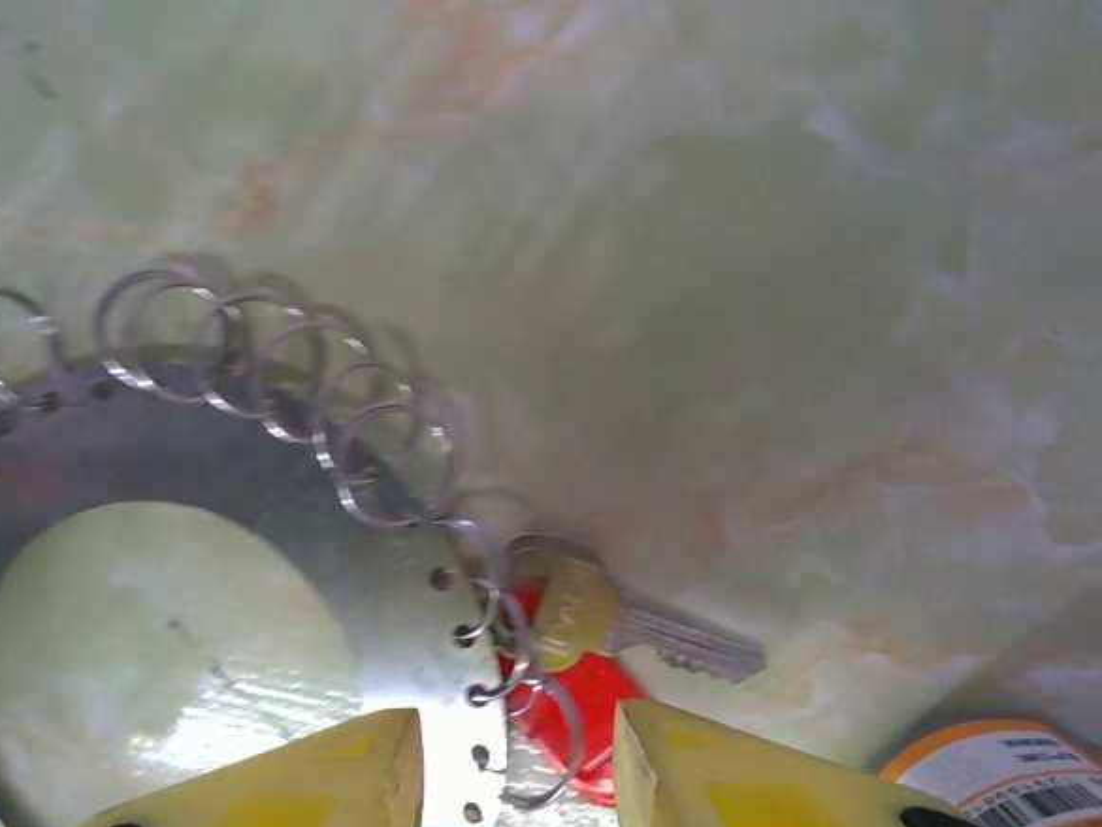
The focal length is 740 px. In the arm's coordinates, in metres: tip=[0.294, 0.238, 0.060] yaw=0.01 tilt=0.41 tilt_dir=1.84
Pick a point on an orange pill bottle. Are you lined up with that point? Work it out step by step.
Orange pill bottle: pixel (1008, 792)
Going straight down, the gripper lands at: (543, 635)
Error right in the picture ≈ 0.072 m
Error up in the picture ≈ -0.018 m
Picture right, in the arm's axes = (cos(yaw), sin(yaw)) = (cos(0.01), sin(0.01)) = (1.000, 0.010)
Picture up, in the arm's axes = (-sin(yaw), cos(yaw)) = (-0.010, 1.000)
Move = error right * picture right + error up * picture up = 0.072 * (1.000, 0.010) + (-0.018) * (-0.010, 1.000) = (0.072, -0.017) m
New position = tip + move = (0.294, 0.238) + (0.072, -0.017) = (0.366, 0.221) m
Distance to move = sqrt(0.072^2 + (-0.017)^2) = 0.074 m
Lined up (within 0.02 m)? 0.074 >= 0.02, so no
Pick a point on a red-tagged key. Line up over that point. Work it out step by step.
Red-tagged key: pixel (579, 613)
Going straight down, the gripper lands at: (543, 635)
Error right in the picture ≈ 0.006 m
Error up in the picture ≈ 0.004 m
Picture right, in the arm's axes = (cos(yaw), sin(yaw)) = (cos(0.01), sin(0.01)) = (1.000, 0.010)
Picture up, in the arm's axes = (-sin(yaw), cos(yaw)) = (-0.010, 1.000)
Move = error right * picture right + error up * picture up = 0.006 * (1.000, 0.010) + 0.004 * (-0.010, 1.000) = (0.006, 0.004) m
New position = tip + move = (0.294, 0.238) + (0.006, 0.004) = (0.300, 0.242) m
Distance to move = sqrt(0.006^2 + 0.004^2) = 0.007 m
Already lined up (within 0.02 m)? 0.007 < 0.02, so yes
